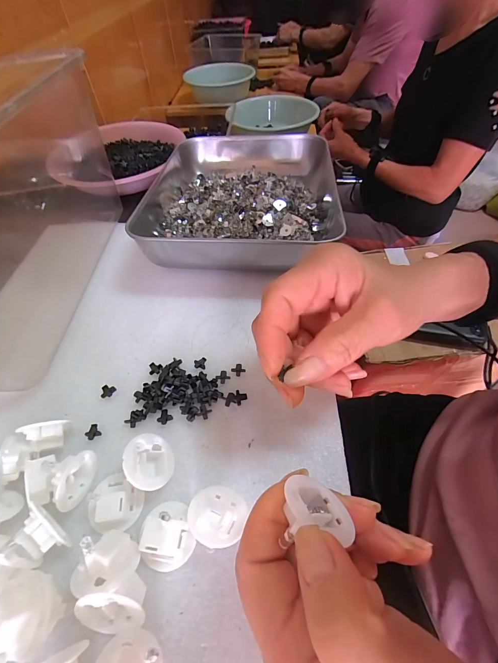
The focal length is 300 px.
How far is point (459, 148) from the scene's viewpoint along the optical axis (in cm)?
63.5

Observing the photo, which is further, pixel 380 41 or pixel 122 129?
pixel 380 41

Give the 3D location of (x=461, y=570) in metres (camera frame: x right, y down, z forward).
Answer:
(0.164, 0.185, 0.238)

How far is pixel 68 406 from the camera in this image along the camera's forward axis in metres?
0.224

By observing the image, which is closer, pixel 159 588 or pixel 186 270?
pixel 159 588

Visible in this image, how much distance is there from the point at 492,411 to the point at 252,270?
0.901 feet

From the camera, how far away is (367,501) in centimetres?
14.2

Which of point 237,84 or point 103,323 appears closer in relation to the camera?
point 103,323

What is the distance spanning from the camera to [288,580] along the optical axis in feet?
0.402

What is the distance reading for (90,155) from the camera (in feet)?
1.312

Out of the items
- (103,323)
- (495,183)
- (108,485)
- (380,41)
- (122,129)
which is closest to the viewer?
(108,485)

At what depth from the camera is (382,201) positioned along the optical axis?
0.841 meters

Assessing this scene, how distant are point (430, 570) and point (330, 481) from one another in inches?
6.37

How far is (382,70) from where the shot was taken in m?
1.265

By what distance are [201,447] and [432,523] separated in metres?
0.222

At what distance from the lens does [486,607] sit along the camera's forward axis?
8.32 inches

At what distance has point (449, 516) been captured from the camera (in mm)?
259

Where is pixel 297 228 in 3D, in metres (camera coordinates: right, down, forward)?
(0.051, -0.110, 0.319)

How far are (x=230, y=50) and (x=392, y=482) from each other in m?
2.030

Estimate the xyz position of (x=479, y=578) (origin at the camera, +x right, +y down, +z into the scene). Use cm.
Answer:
(16.7, 17.9, 22.3)

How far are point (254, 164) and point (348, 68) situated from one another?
118.3 cm

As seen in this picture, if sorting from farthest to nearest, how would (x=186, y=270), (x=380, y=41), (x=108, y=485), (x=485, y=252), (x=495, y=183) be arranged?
1. (x=495, y=183)
2. (x=380, y=41)
3. (x=186, y=270)
4. (x=485, y=252)
5. (x=108, y=485)

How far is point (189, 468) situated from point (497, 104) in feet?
2.674
